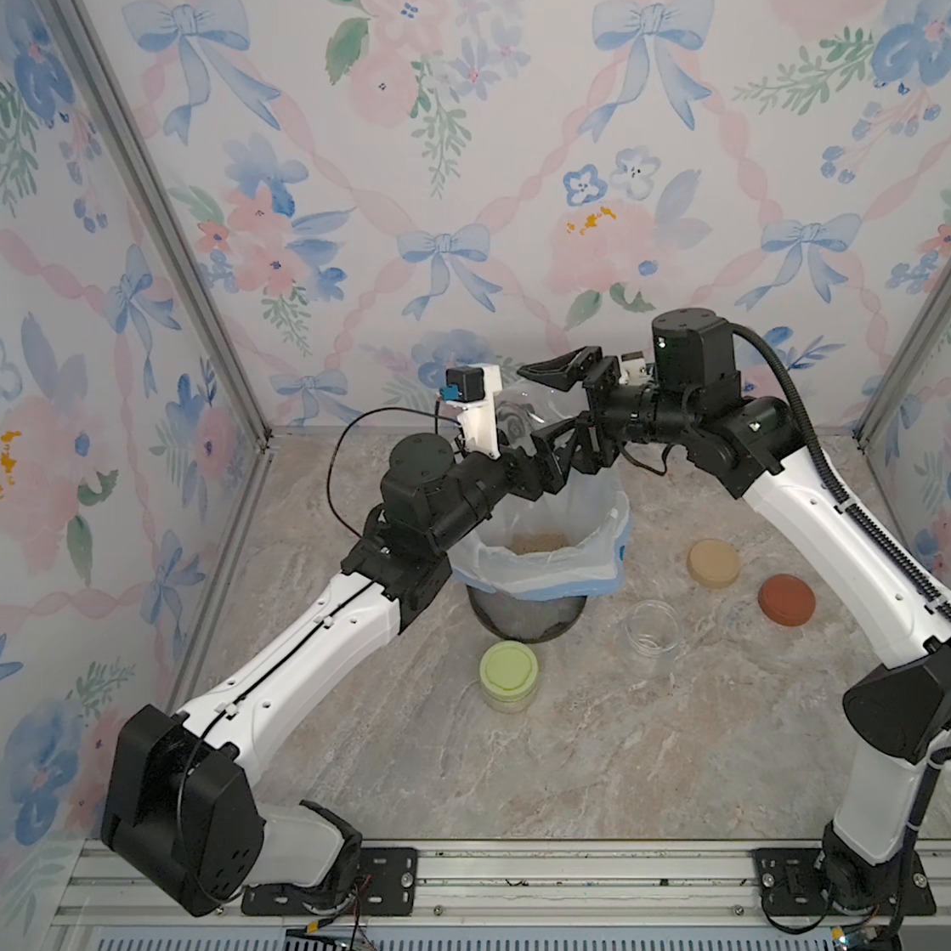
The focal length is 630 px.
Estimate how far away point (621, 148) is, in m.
0.878
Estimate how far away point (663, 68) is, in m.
0.799
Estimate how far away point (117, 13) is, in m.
0.747
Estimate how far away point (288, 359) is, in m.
1.139
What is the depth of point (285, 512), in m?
1.118
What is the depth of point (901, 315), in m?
1.068
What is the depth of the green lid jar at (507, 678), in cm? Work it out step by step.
Endpoints: (507, 640), (507, 715)
Real size ~ 10.1 cm
Apparent size = 715 - 640 = 75 px
Depth = focal length * real size / apparent size = 630 * 10.1 / 75 = 84.8 cm
